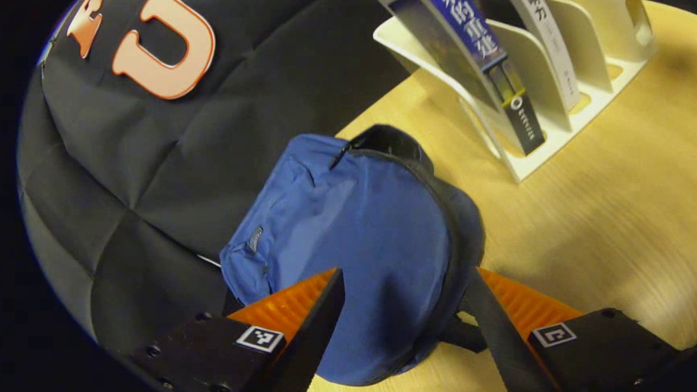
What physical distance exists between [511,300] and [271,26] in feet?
2.057

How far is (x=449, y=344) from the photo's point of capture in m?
0.186

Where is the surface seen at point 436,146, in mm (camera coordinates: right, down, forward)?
(134, -86, 367)

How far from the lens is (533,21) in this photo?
0.136 m

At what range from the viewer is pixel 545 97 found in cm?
18.7

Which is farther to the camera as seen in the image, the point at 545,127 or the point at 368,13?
the point at 368,13

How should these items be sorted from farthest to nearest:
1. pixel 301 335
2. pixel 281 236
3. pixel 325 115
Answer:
pixel 325 115 → pixel 281 236 → pixel 301 335

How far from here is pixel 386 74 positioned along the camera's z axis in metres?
0.572

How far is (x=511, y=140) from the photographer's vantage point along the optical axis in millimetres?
237

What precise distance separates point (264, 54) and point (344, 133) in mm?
308

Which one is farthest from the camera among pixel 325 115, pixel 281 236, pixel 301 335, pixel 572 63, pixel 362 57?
pixel 325 115

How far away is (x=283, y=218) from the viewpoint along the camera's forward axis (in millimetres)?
403

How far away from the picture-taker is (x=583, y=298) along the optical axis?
0.398ft

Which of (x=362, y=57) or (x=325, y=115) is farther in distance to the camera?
(x=325, y=115)

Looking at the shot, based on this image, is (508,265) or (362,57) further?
(362,57)

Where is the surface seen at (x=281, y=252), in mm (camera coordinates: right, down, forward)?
(-94, 89, 341)

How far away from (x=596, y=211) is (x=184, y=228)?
0.923 meters

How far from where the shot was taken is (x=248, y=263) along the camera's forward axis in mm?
379

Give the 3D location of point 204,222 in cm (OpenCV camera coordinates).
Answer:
(-46.5, 10.7, 72.5)

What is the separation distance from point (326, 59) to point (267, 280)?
1.729 ft

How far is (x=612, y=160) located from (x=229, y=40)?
70.5 cm

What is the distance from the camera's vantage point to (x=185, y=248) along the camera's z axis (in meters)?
0.707

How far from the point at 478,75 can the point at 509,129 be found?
79 mm
